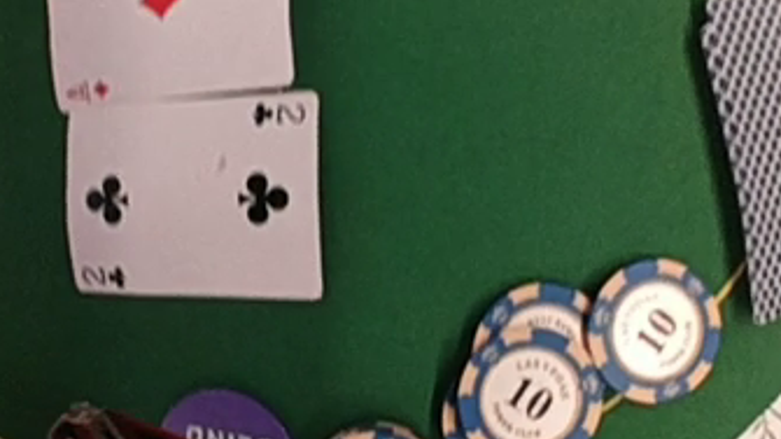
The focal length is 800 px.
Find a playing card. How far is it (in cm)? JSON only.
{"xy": [190, 192], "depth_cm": 23.9}
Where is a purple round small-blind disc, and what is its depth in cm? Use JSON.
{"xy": [227, 423], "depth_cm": 23.8}
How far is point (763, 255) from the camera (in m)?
0.199
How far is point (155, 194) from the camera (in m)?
0.241
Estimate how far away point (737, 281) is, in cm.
20.9
